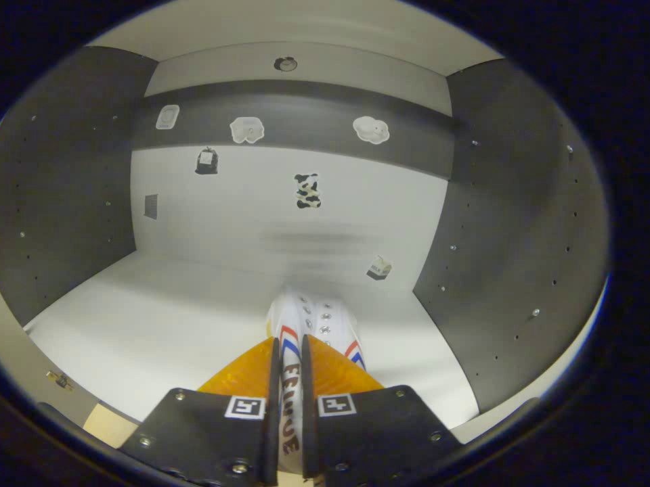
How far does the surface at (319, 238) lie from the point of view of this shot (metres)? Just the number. 0.294
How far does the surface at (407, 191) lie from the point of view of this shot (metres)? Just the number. 0.276
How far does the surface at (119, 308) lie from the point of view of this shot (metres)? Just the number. 0.152
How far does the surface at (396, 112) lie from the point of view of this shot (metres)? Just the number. 0.234
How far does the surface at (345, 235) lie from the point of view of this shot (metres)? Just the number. 0.295
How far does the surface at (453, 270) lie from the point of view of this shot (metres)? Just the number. 0.243
